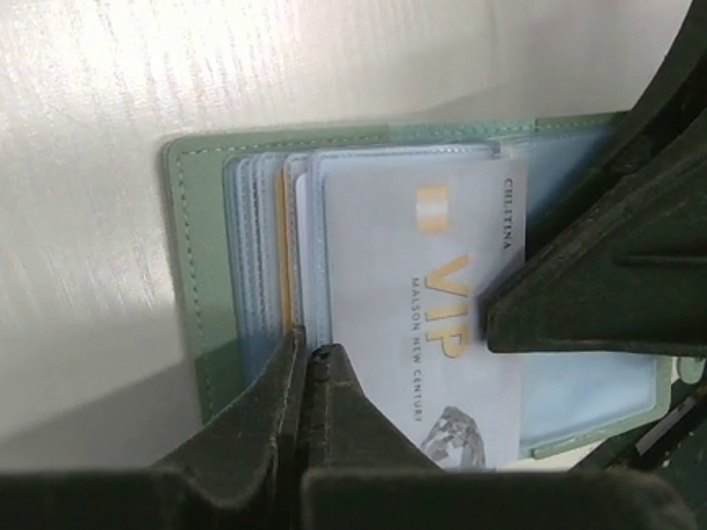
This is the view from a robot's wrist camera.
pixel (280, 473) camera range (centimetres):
7.8
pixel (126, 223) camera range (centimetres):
13.5
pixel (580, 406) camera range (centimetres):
18.9
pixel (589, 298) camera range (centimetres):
15.4
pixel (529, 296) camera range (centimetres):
15.4
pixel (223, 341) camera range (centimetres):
14.7
